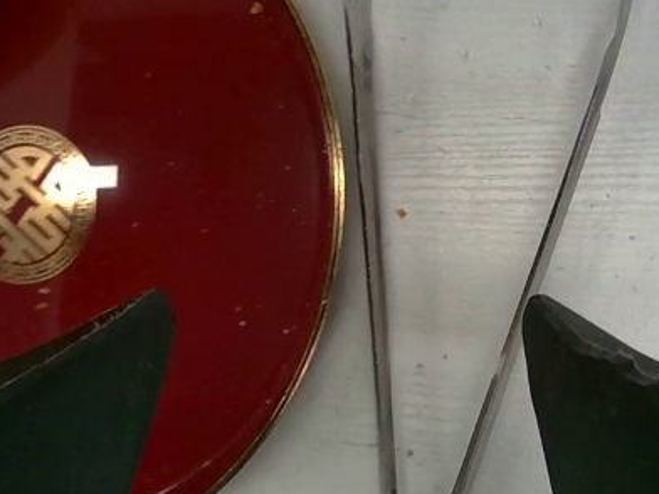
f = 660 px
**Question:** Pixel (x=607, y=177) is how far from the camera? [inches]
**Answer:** about 10in

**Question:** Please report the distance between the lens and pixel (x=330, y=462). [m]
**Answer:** about 0.27m

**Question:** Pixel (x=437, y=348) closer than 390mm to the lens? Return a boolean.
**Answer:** true

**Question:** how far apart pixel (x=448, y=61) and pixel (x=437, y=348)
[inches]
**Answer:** about 4in

